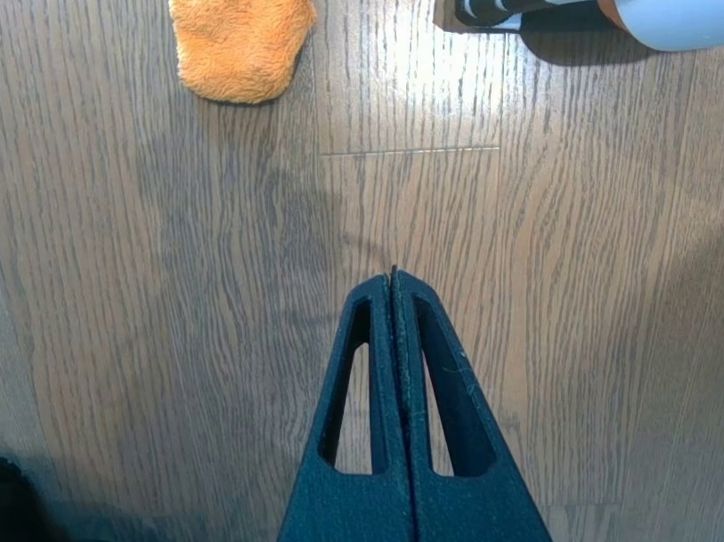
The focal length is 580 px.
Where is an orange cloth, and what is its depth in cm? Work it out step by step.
Location: (239, 42)
Endpoints: (176, 48), (301, 48)
Size in the image = 301 − 176 = 125 px
True size ≈ 8.1 cm
Distance = focal length × true size ÷ size in the image = 580 × 8.1 ÷ 125 = 37.6 cm
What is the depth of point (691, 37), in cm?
26.3
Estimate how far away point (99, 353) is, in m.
0.463
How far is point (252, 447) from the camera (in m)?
0.493
